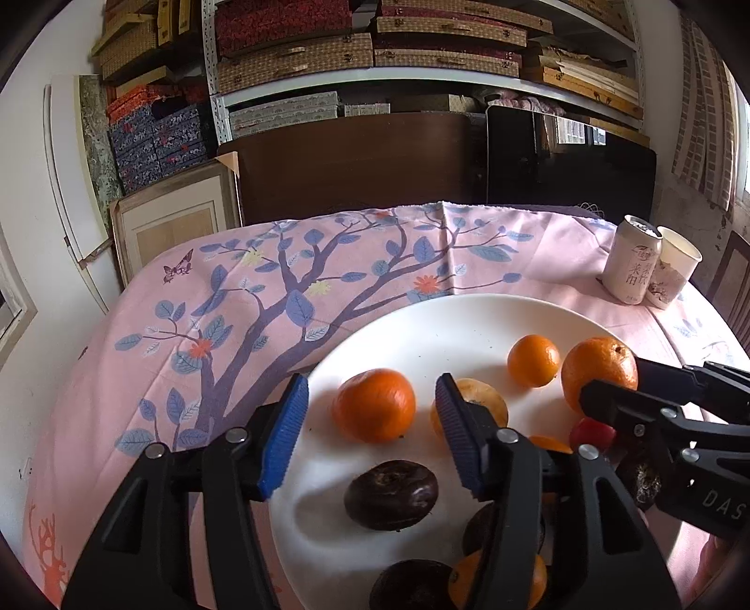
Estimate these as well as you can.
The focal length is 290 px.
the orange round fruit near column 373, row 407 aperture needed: 0.043 metres.
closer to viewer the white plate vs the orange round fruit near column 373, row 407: The orange round fruit.
